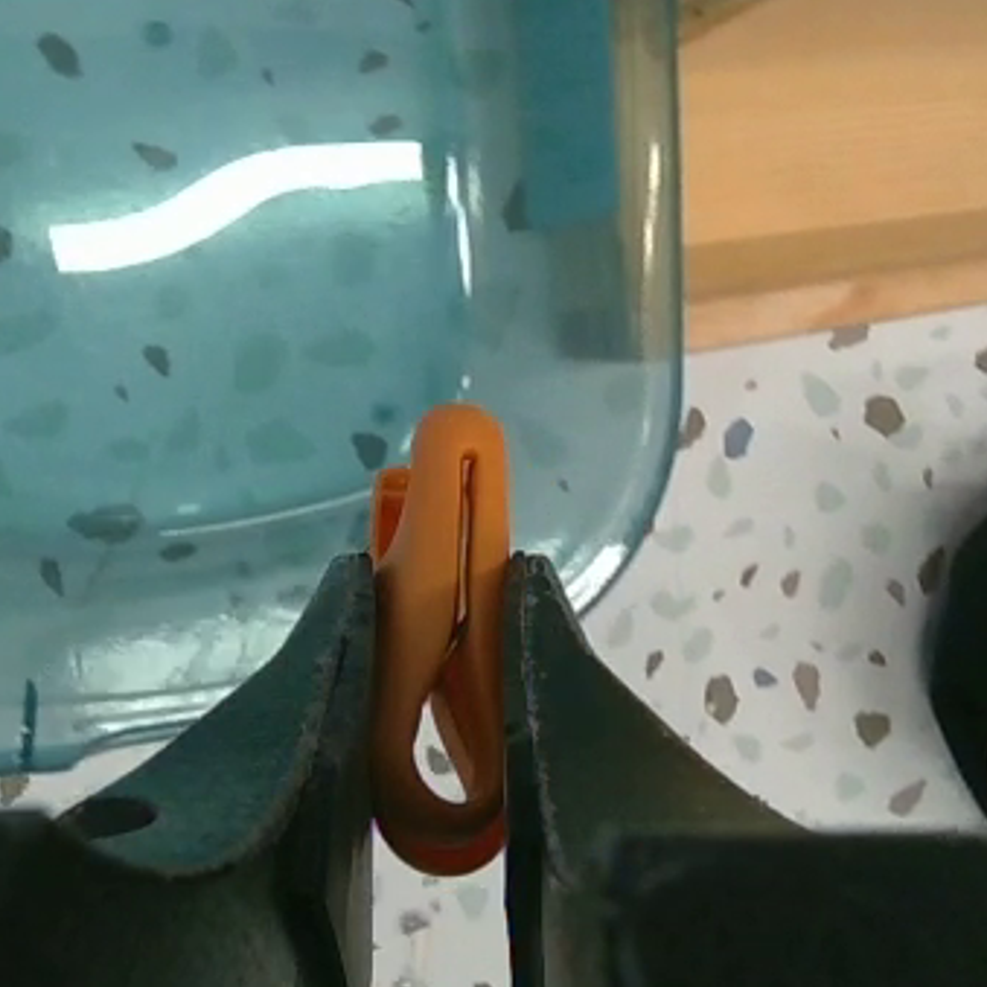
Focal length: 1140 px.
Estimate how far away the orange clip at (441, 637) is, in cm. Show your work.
Real span ~ 6.0 cm
Endpoints: (438, 874), (444, 406)
Span in pixels = sqrt((444 - 438)**2 + (874 - 406)**2) = 468 px
Distance from the camera = focal length * real span / span in pixels = 1140 * 6.0 / 468 = 14.6 cm
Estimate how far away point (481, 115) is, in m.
0.373
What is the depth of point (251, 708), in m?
0.095
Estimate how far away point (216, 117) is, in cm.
34.3
